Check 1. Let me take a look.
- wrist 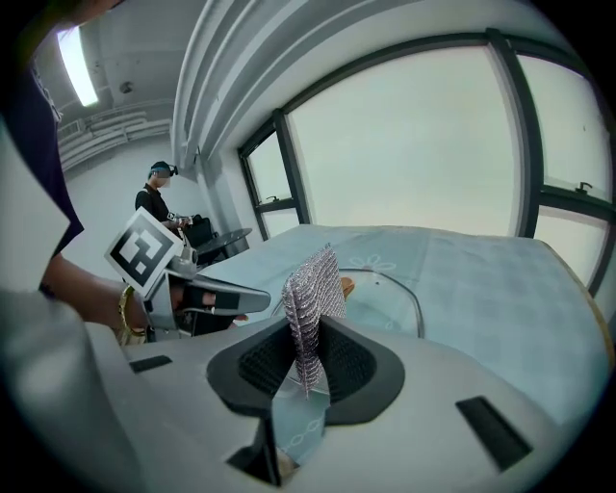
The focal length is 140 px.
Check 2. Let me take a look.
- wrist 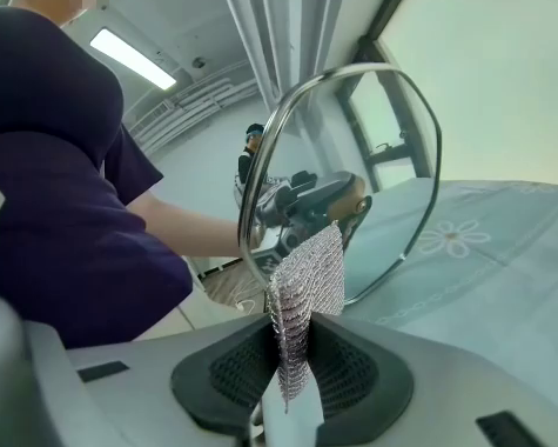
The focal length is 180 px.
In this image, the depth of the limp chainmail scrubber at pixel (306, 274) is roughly 9.3 centimetres.
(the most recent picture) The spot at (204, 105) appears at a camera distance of 259.4 centimetres.
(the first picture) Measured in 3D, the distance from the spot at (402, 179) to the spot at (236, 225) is 214.3 centimetres.
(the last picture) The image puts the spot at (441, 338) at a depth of 12.8 centimetres.
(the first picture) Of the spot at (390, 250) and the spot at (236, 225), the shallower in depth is the spot at (390, 250).
